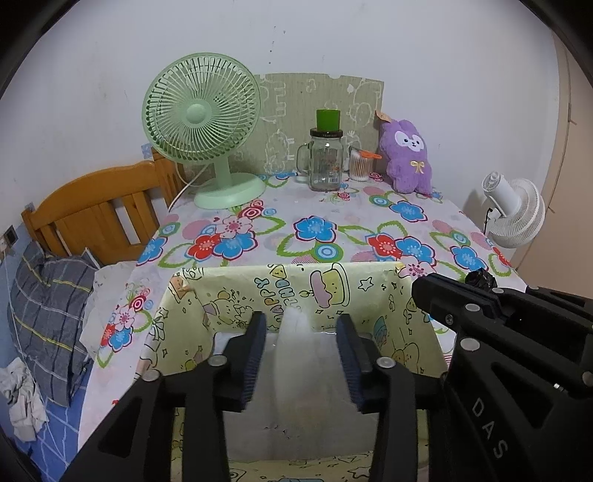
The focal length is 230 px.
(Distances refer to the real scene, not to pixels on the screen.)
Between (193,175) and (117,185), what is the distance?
258 mm

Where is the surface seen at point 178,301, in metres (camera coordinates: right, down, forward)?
(-0.096, 0.034, 0.162)

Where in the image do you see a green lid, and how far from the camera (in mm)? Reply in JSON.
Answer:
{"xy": [328, 120], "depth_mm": 408}

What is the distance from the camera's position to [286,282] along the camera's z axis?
0.589ft

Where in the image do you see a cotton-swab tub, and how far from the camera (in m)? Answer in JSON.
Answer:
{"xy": [361, 165], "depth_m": 0.526}

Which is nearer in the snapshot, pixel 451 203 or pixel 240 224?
pixel 240 224

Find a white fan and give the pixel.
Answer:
(515, 211)

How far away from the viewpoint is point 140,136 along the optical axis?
451mm

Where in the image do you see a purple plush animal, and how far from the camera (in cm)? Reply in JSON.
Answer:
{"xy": [406, 159], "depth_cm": 47.9}

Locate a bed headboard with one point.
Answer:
(104, 215)

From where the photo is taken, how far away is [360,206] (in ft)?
1.476

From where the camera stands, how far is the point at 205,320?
199mm

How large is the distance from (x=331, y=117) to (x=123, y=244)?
780mm

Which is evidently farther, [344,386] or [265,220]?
[265,220]

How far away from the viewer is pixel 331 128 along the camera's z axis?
41.9cm

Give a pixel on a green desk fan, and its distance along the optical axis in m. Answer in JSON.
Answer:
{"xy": [204, 126], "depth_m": 0.305}

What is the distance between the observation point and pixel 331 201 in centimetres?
46.4

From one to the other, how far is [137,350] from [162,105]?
372mm

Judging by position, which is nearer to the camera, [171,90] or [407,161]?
[171,90]

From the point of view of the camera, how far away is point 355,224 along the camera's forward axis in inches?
15.65

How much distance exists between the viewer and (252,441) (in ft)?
0.468

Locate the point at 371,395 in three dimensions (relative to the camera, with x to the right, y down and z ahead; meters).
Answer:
(0.024, 0.046, 0.064)

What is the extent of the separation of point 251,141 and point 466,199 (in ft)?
2.674
